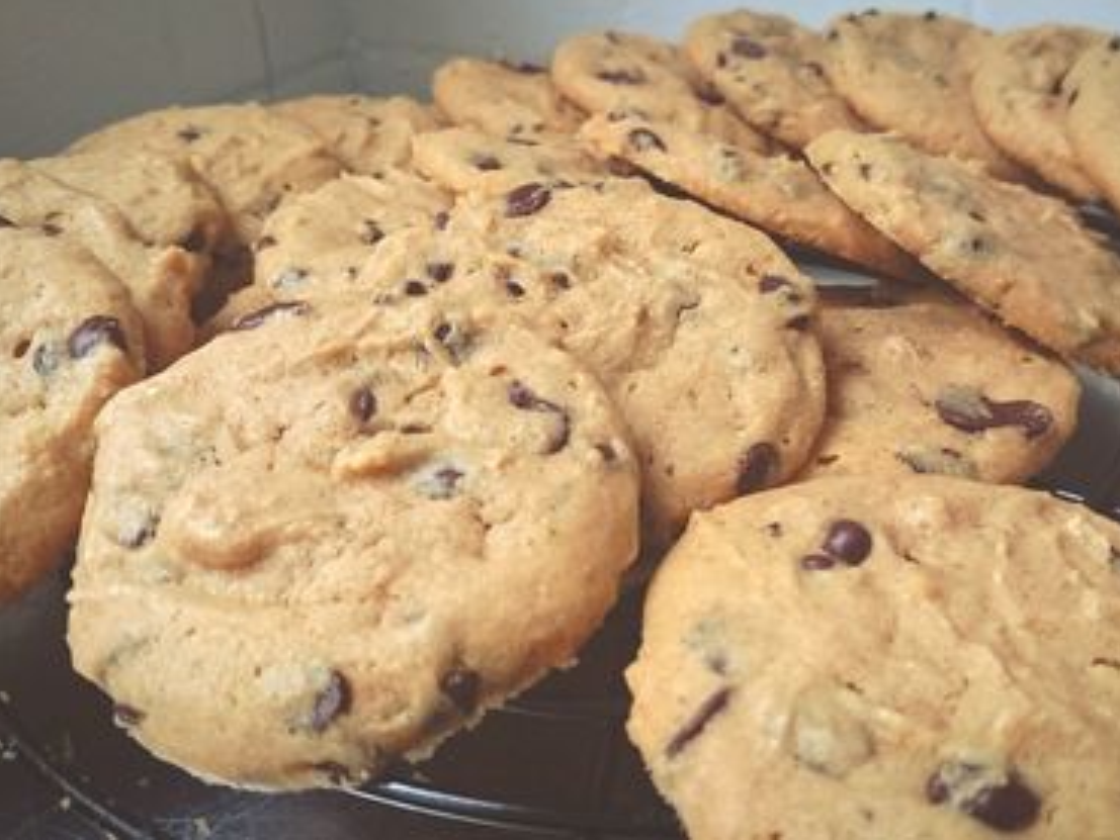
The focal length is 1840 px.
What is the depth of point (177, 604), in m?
0.22
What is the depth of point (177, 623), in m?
0.22
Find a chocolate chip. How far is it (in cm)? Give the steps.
Location: (984, 796)
Endpoints: (930, 777), (1039, 814)
Size in pixels = √((1039 − 930)² + (814 − 777)²) = 115 px
True size ≈ 1.2 cm
Depth = focal length × true size / size in pixels = 1840 × 1.2 / 115 = 19.2 cm
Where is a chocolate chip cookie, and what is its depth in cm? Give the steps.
Location: (344, 541)
Endpoints: (71, 650), (617, 426)
Size in pixels = √((617 − 71)² + (650 − 426)²) = 590 px
True size ≈ 7.1 cm
Depth = focal length × true size / size in pixels = 1840 × 7.1 / 590 = 22.1 cm
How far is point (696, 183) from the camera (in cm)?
28.1
